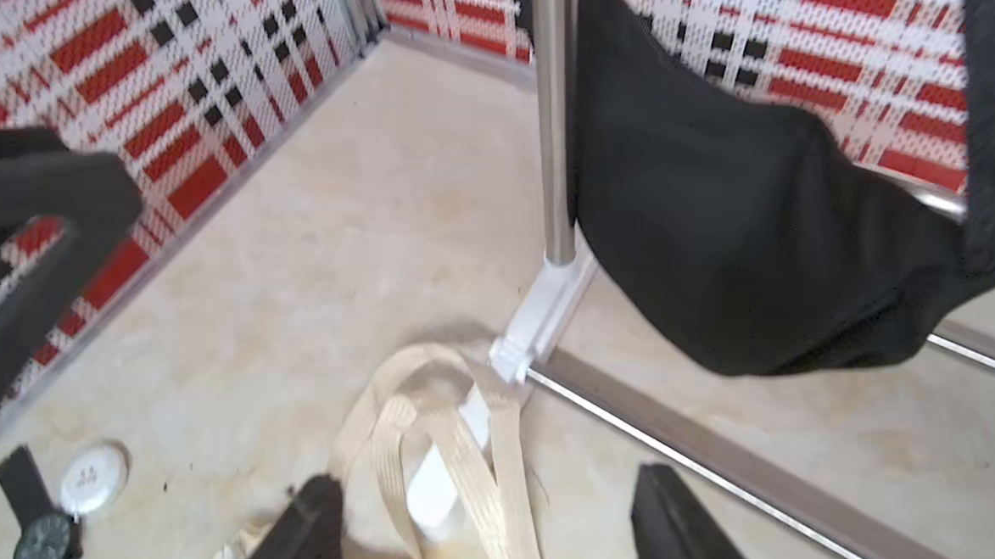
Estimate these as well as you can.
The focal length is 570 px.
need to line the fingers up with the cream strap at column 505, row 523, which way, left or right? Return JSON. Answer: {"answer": "right"}
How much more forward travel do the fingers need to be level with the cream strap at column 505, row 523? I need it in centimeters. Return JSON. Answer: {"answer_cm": 18.6}
